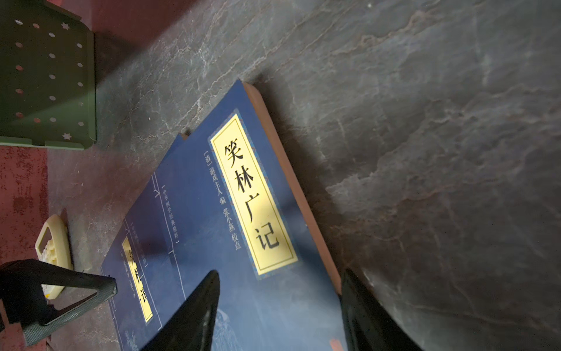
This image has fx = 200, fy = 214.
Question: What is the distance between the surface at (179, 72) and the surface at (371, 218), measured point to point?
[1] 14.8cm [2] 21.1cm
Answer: 2

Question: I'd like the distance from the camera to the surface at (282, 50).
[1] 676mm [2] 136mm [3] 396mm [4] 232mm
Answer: 2

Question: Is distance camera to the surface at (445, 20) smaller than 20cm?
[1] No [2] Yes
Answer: 2

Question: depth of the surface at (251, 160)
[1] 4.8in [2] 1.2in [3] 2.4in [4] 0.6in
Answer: 1

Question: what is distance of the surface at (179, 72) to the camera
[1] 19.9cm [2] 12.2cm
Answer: 1

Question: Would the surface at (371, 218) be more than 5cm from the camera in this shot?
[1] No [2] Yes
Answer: 2

